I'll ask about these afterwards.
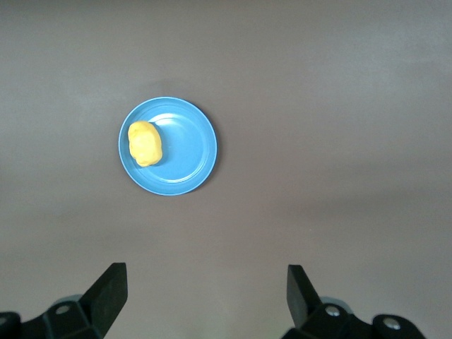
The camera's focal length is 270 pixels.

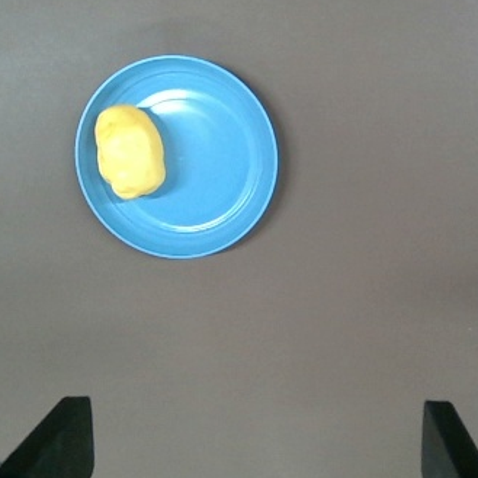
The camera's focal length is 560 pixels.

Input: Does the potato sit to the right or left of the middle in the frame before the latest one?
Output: left
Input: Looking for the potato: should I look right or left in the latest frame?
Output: left
